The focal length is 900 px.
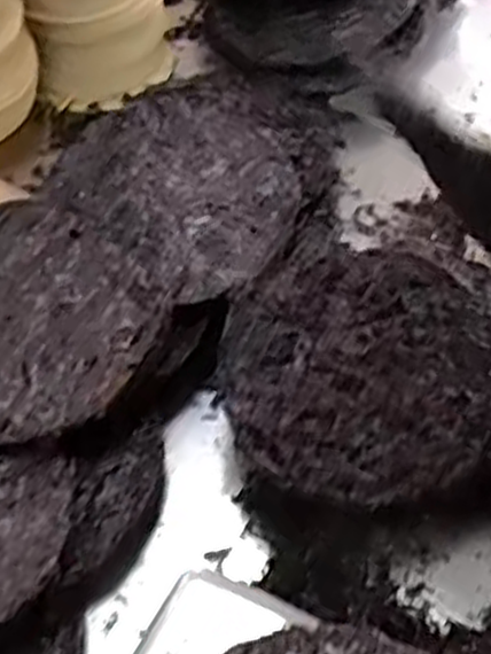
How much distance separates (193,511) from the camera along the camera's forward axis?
67.9cm

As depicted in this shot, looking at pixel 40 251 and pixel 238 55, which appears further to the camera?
pixel 238 55

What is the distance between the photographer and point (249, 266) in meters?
0.697

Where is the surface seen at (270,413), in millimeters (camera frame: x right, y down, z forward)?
(17, 58, 608)

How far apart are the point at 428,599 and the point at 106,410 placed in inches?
10.10

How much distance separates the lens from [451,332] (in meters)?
0.632

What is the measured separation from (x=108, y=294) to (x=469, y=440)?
27.6 cm

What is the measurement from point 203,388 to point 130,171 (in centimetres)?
19.1

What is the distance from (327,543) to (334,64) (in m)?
0.459

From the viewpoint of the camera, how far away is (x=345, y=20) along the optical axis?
87.8 cm

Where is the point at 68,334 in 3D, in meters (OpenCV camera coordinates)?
(-0.126, 0.005, 0.646)

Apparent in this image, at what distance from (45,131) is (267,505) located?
45.6 centimetres

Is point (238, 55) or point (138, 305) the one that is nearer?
point (138, 305)

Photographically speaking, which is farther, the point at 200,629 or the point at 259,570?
the point at 259,570

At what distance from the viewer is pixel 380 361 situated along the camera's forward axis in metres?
0.629

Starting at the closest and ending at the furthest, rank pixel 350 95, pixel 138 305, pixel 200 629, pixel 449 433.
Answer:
pixel 200 629 < pixel 449 433 < pixel 138 305 < pixel 350 95

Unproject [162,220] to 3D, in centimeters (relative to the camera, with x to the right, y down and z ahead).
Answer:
(-6.6, -8.4, 71.6)

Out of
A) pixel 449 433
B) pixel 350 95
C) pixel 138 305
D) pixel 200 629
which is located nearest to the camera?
pixel 200 629

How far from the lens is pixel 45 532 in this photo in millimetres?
585

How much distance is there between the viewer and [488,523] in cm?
64.5

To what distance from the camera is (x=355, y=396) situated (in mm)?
618

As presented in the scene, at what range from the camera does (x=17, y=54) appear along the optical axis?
0.833m

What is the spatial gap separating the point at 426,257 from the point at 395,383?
0.110 meters
